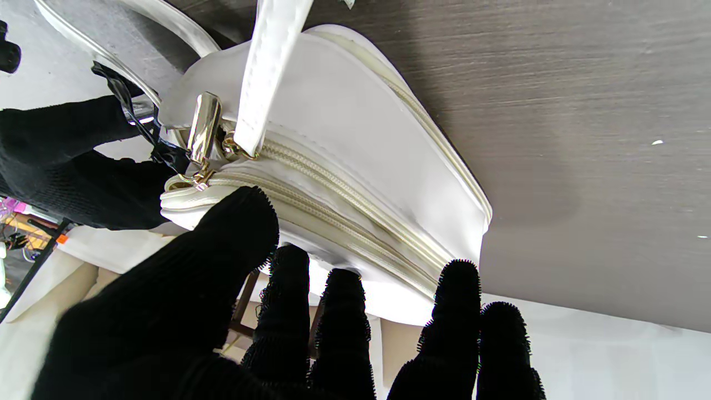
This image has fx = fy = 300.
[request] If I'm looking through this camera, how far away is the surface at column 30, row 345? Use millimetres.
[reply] The depth is 717 mm.
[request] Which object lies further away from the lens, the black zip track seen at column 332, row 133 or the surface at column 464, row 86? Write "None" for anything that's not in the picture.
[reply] None
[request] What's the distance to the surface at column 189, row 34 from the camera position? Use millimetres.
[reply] I'd estimate 171 mm.
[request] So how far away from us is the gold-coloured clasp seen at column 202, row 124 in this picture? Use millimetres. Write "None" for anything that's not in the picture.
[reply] Estimated at 122 mm.
